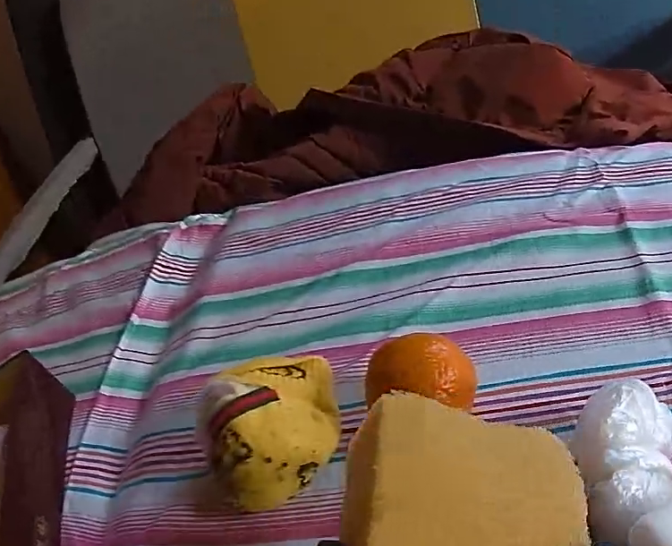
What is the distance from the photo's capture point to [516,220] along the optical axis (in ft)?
1.104

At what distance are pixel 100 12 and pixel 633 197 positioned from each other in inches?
39.35

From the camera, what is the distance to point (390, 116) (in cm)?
49.6

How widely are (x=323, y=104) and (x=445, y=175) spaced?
0.652ft

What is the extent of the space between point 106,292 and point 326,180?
0.224 meters

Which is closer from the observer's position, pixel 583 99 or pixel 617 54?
pixel 583 99

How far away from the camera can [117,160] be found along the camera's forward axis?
3.463 ft

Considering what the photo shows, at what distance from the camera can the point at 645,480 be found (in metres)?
0.158

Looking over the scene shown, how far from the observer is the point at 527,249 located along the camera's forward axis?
1.022 ft

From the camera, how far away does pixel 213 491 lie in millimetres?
257

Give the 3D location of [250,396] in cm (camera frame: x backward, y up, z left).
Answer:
(-23.1, -5.1, 3.7)

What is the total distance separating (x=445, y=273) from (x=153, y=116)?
85.5 centimetres

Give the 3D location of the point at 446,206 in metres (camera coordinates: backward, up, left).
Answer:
(-0.371, 0.047, -0.074)

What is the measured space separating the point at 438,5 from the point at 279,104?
31.2cm

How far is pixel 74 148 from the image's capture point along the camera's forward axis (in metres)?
1.030

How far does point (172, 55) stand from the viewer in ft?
3.042

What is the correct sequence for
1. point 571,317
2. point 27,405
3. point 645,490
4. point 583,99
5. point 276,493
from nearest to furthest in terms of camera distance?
point 645,490 < point 276,493 < point 571,317 < point 27,405 < point 583,99

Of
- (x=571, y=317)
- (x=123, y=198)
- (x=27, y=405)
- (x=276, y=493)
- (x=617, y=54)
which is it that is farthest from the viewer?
(x=617, y=54)

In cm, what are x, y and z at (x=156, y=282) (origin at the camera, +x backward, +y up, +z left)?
(-42.8, -0.2, 14.5)

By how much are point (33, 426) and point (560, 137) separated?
45.5 cm

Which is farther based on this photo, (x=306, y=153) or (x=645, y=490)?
(x=306, y=153)

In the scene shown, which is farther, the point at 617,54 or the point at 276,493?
the point at 617,54

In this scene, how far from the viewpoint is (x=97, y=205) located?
44.26 inches
